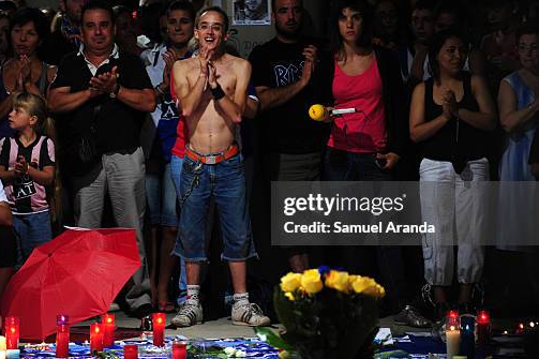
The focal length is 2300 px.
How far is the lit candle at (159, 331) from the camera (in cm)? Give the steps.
Endpoints: (158, 312), (158, 346)
Actual size ≈ 19.9 cm
Size in pixels = 346 - 312 = 34 px
Depth = focal length · actual size / size in pixels = 2300 · 19.9 / 34 = 1346.2 cm
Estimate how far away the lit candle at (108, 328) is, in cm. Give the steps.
Endpoints: (107, 313), (109, 346)
Actual size ≈ 19.2 cm
Size in pixels = √((109 - 107)² + (346 - 313)²) = 33 px
Depth = focal length · actual size / size in pixels = 2300 · 19.2 / 33 = 1338.2 cm
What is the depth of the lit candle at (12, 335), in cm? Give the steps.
Endpoints: (12, 316), (11, 349)
Actual size ≈ 18.0 cm
Size in pixels = √((12 - 11)² + (349 - 316)²) = 33 px
Depth = focal length · actual size / size in pixels = 2300 · 18.0 / 33 = 1254.5 cm
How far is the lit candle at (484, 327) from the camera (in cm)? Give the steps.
Endpoints: (482, 309), (482, 344)
Actual size ≈ 19.0 cm
Size in pixels = 344 - 309 = 35 px
Depth = focal length · actual size / size in pixels = 2300 · 19.0 / 35 = 1248.6 cm
